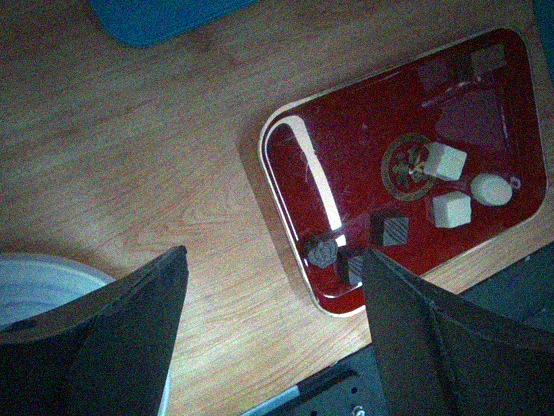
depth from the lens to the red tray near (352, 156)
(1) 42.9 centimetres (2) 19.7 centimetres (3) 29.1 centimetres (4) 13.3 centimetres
3
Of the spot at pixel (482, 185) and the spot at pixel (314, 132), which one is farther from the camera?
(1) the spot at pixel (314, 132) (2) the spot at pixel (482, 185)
2
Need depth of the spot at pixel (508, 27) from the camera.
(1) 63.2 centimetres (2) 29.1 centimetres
2
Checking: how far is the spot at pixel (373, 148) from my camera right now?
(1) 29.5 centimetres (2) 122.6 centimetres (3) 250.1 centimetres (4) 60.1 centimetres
1
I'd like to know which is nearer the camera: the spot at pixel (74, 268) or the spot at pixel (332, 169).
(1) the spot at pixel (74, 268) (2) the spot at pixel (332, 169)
1
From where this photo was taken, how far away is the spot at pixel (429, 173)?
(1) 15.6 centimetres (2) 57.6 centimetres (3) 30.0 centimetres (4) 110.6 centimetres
3
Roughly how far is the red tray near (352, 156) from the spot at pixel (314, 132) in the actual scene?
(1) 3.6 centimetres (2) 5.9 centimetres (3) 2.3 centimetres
1
